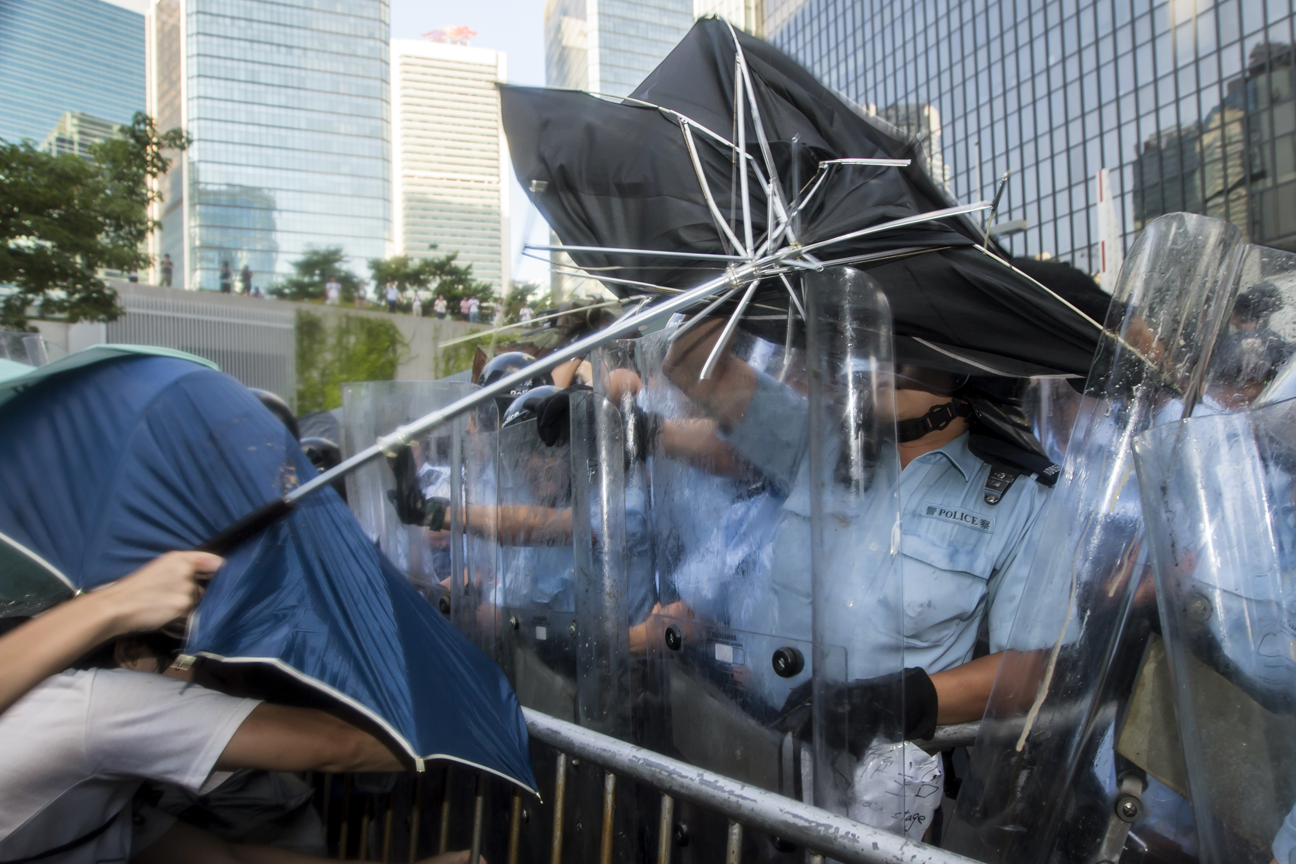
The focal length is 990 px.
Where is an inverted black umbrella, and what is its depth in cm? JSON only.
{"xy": [756, 225], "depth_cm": 137.4}
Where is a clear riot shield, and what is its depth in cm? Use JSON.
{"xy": [766, 540], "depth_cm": 136.2}
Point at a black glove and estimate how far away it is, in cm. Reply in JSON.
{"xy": [866, 710], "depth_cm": 114.1}
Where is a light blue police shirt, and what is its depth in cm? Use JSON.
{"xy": [935, 542], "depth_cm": 147.9}
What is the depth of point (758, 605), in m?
1.34
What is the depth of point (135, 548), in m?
1.24
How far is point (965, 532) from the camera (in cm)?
147.9
